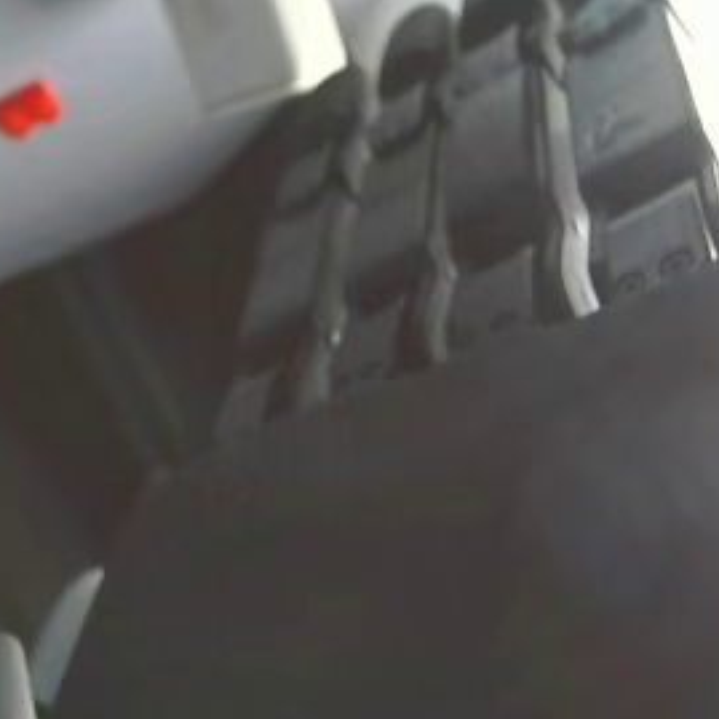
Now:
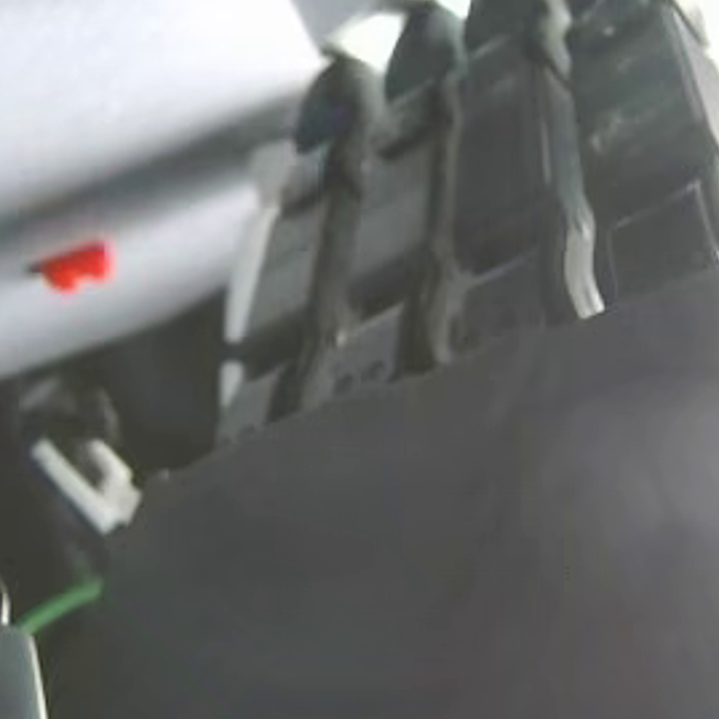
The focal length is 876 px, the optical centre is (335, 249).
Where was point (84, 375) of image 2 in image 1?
[119, 258]
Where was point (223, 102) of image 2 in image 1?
out of view
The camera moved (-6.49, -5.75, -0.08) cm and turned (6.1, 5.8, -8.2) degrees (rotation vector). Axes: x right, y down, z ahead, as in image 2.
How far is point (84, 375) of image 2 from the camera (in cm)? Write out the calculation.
Same point in image 1: (119, 258)
Lens distortion: small
Without the rotation = (119, 258) rotated by (-6.1, -5.8, 8.2) degrees = (15, 315)
Parallax in x = 15 - 84 = -69 px
Pixels from centre = 15 - 335 = -320 px
Depth = (focal length * move right - pixels from centre * move ahead) / parallax = (876 * (-6.49) - (-320) * (-0.08)) / (-69) = (-5685.24 - 25.6) / (-69) = -5710.84 / (-69) = 82.8 cm
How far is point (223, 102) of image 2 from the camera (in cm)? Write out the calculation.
Same point in image 1: out of view, so can't triangulate
Estimated depth: about 30.6 cm
